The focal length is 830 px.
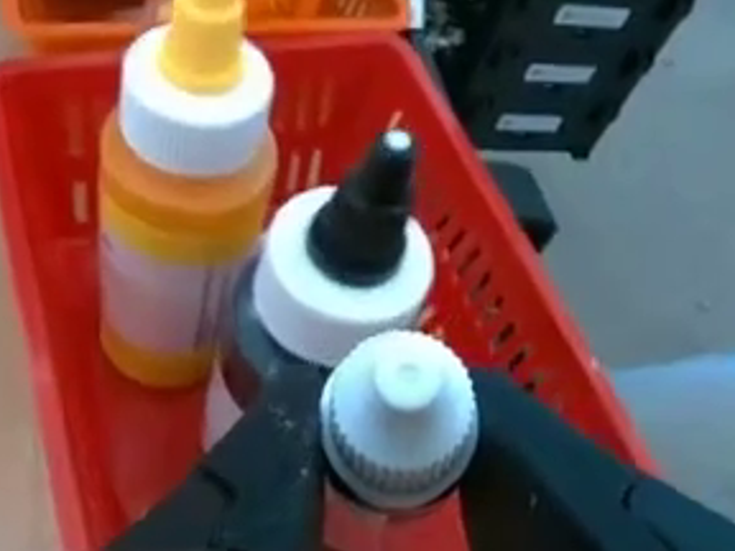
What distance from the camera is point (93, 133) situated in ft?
0.681

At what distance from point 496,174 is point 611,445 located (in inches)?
4.99

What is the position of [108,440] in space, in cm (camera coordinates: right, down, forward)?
(-6.4, 4.0, 19.9)

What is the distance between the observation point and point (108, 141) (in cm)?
15.3

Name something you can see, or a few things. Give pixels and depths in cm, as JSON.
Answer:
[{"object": "dark bottle", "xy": [340, 271], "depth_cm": 12.6}, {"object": "white ribbed cap", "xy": [391, 480], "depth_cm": 8.7}, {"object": "small white-capped bottle", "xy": [391, 419], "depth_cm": 8.6}, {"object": "yellow-capped orange bottle", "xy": [177, 197], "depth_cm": 15.1}, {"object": "red bin", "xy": [42, 271], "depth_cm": 16.4}]

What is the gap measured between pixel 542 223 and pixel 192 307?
0.463 ft

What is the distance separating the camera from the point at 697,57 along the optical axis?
1.874 m

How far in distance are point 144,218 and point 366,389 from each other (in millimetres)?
84

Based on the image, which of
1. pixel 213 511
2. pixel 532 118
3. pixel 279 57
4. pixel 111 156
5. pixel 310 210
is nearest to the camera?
pixel 213 511

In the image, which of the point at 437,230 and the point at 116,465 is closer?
the point at 116,465

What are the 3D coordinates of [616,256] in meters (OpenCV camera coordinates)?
(0.425, -0.034, 1.448)

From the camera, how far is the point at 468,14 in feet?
1.582

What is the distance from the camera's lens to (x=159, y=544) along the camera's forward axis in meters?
0.062

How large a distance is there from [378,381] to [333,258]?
42 mm

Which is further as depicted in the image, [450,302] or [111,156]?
[450,302]

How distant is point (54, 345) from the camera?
155 millimetres

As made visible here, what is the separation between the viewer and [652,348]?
4.413 ft

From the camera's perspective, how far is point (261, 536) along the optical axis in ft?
0.209
